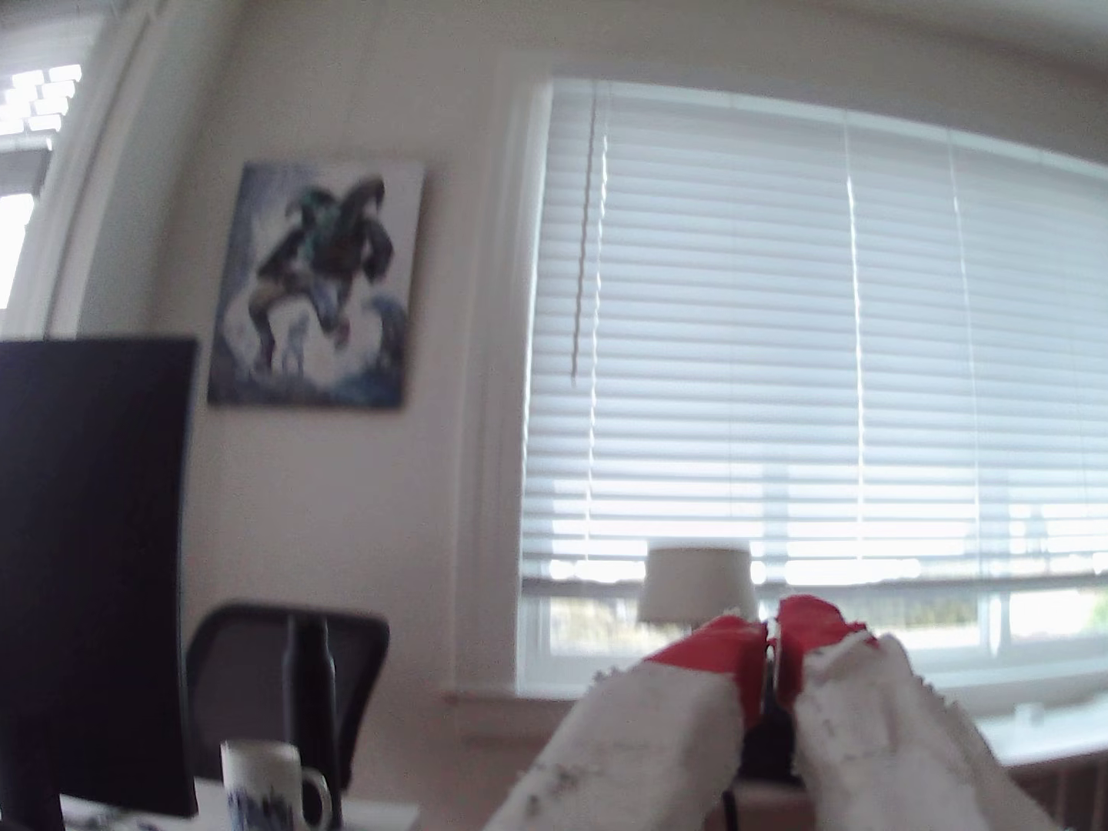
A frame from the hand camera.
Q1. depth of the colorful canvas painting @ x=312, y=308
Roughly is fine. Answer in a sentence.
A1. In this image, the depth of the colorful canvas painting @ x=312, y=308 is roughly 204 centimeters.

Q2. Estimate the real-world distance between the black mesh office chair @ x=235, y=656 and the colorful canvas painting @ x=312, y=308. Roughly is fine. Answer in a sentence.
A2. The actual distance between the black mesh office chair @ x=235, y=656 and the colorful canvas painting @ x=312, y=308 is close to 88 centimeters.

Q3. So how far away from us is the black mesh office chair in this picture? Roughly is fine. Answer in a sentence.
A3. The depth of the black mesh office chair is 150 centimeters.

